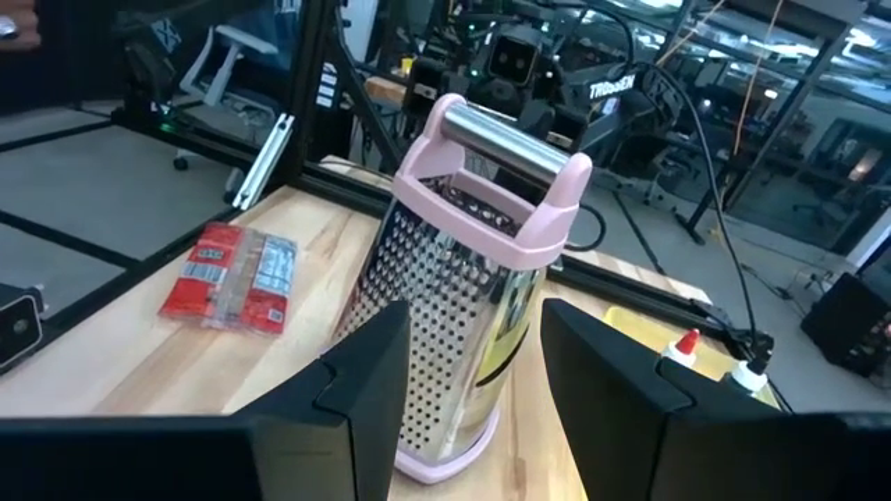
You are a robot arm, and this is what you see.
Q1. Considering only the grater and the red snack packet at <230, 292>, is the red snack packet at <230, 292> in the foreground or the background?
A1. the background

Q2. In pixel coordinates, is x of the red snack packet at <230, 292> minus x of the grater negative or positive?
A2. negative

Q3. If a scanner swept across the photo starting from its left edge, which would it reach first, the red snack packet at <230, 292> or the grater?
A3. the red snack packet

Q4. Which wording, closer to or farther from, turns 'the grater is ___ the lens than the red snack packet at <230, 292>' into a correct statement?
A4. closer to

